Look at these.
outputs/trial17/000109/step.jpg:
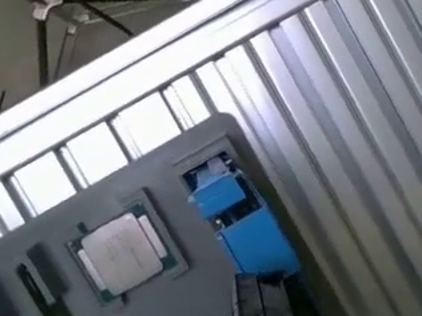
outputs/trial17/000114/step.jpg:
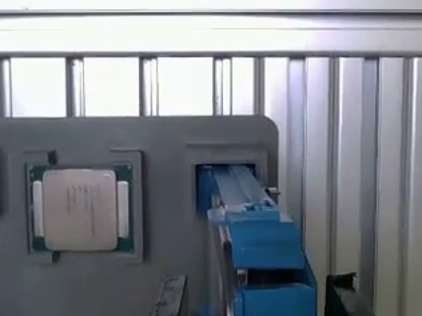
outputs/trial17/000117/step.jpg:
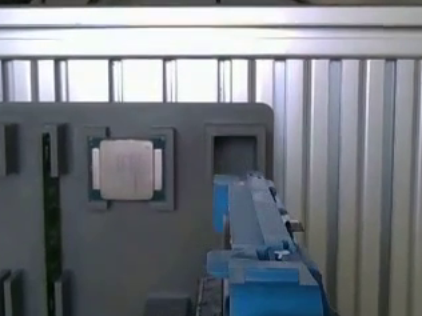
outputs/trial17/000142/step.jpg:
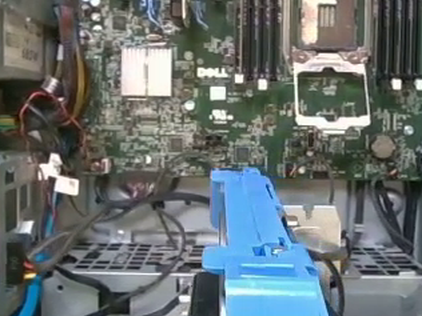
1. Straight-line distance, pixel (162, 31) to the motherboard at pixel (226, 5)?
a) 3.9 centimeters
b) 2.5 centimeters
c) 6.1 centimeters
c
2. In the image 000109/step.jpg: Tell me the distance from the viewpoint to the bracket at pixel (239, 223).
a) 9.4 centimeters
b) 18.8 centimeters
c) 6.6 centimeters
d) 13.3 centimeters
b
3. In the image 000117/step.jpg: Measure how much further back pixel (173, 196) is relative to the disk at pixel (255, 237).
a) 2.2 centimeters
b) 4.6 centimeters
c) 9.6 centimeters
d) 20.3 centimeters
d
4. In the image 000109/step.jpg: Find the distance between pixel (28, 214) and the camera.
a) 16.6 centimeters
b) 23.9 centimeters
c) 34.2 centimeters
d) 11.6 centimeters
c
